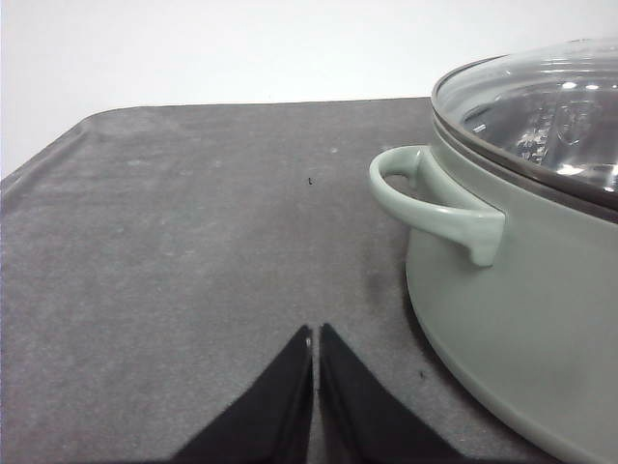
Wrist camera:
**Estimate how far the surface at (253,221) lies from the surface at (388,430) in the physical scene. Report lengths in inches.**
Just about 13.7 inches.

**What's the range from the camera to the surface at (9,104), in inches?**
Somewhere near 28.0 inches.

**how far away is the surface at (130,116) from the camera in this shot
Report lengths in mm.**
That's 695 millimeters.

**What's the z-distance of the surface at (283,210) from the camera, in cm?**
42.8 centimeters, roughly.

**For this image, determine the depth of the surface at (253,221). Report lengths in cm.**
Looks like 41.2 centimeters.

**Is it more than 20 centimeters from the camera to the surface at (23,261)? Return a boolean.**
True

